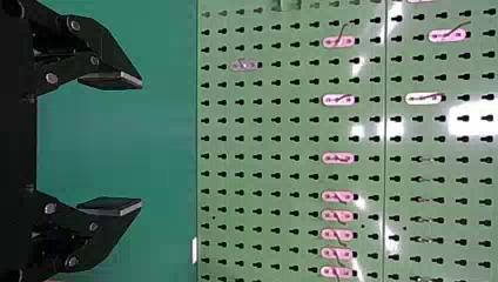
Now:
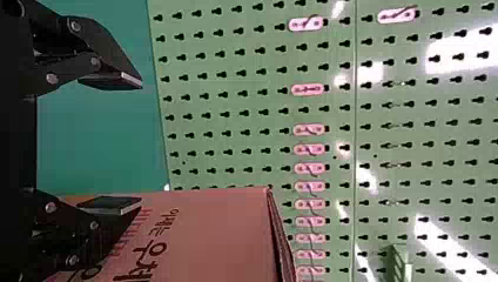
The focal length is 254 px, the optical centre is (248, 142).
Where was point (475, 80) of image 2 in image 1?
out of view
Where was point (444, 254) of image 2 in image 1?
out of view
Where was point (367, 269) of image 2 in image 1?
out of view
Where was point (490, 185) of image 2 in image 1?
out of view
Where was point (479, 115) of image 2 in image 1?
out of view
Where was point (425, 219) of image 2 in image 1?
out of view
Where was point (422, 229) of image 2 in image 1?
out of view
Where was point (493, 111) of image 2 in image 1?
out of view
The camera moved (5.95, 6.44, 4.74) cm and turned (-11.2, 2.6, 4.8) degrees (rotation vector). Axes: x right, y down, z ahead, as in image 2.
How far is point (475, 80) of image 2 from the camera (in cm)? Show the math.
Match in image 1: out of view, so can't triangulate
Depth ≈ 52.4 cm
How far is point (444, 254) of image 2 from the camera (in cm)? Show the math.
Match in image 1: out of view, so can't triangulate
Depth ≈ 62.6 cm
